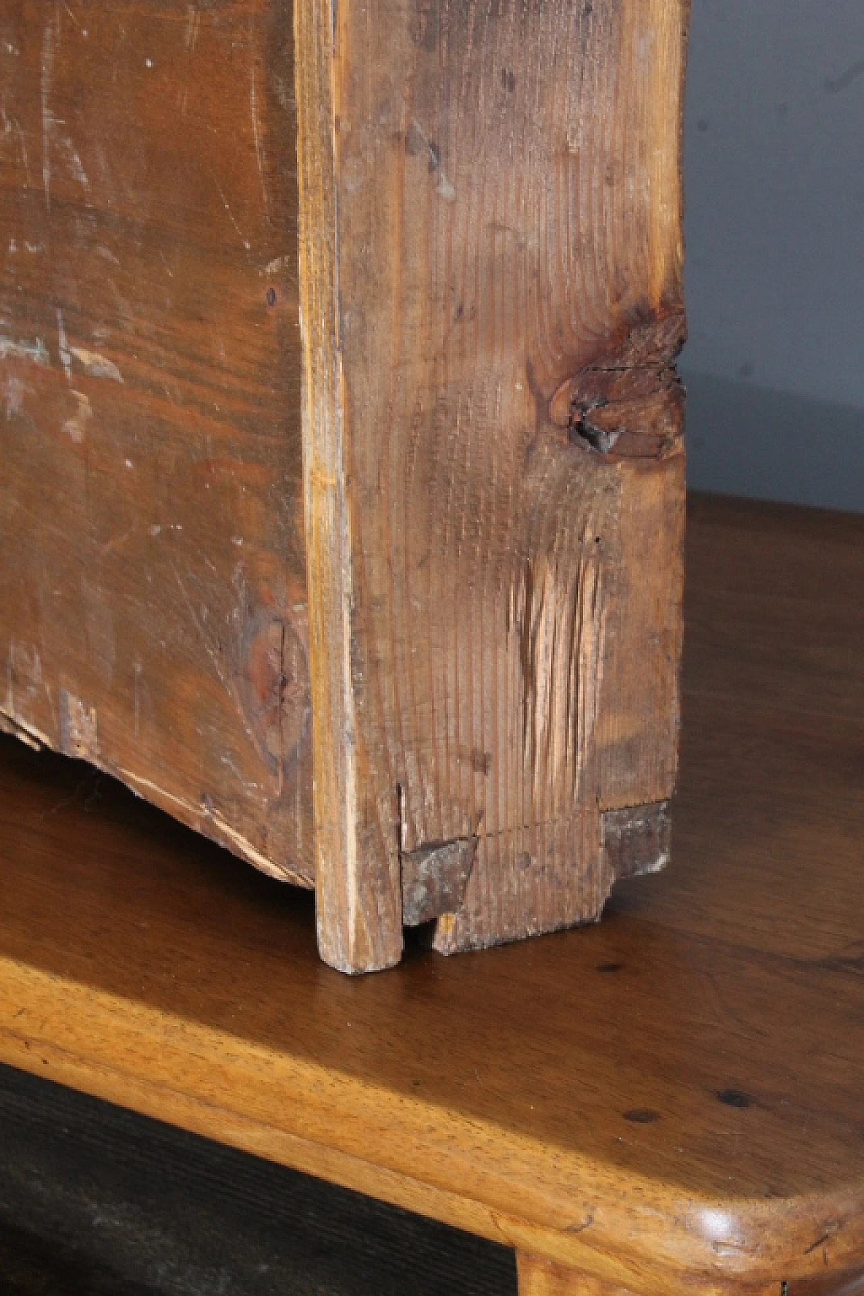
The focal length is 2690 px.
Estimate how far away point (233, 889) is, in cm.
79.8
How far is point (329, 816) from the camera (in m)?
0.726
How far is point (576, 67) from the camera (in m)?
0.693
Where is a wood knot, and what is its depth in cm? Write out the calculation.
Location: (275, 687)
Endpoints: (271, 612), (279, 771)
Size in the image = √((279 − 271)² + (771 − 612)²) = 159 px
Real size ≈ 4.4 cm
Depth = focal length × real size ÷ size in the image = 2690 × 4.4 ÷ 159 = 74.4 cm
